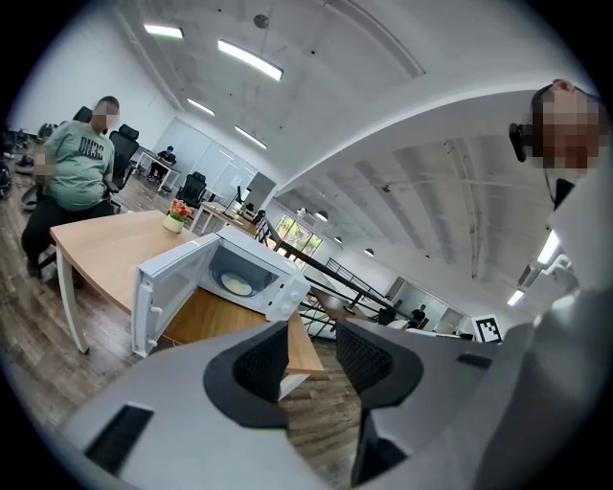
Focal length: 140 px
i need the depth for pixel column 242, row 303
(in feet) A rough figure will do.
2 ft.
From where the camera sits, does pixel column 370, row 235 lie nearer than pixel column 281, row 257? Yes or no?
No.
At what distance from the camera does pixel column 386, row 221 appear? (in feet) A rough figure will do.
15 ft.
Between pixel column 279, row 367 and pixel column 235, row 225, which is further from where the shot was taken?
Pixel column 235, row 225.
